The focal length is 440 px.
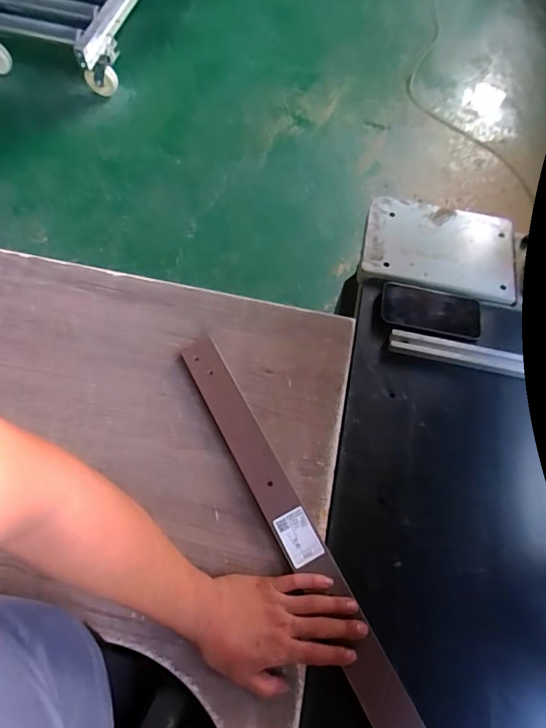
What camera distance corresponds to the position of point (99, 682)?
0.44 metres

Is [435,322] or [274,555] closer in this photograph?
[274,555]

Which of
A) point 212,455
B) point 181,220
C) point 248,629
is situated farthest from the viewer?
point 181,220

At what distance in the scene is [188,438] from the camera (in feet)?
1.95

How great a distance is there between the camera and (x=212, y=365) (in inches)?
24.31

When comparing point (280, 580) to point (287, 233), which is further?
point (287, 233)

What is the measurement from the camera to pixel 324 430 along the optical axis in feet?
1.99

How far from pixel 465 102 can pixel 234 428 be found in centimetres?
222.7

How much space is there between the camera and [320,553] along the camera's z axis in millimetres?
523

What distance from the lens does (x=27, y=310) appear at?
663mm

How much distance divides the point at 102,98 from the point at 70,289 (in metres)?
1.75

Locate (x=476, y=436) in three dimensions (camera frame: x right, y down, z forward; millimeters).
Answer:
(283, 100, 608)

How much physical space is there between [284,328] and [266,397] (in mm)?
112

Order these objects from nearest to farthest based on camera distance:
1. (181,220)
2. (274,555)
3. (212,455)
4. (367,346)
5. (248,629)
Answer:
1. (248,629)
2. (274,555)
3. (212,455)
4. (367,346)
5. (181,220)

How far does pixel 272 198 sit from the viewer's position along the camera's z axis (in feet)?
5.98

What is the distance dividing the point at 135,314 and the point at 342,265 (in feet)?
3.77

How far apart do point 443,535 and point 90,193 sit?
1.87m

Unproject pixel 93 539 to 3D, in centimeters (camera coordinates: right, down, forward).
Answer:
(-14.1, 13.8, 34.4)

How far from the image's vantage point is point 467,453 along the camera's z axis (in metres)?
0.60

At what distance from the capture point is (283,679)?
475 millimetres

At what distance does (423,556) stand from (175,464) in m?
0.34

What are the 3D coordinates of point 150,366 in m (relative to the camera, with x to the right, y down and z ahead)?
(-0.177, 0.003, 0.633)

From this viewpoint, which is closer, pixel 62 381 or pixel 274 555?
pixel 274 555
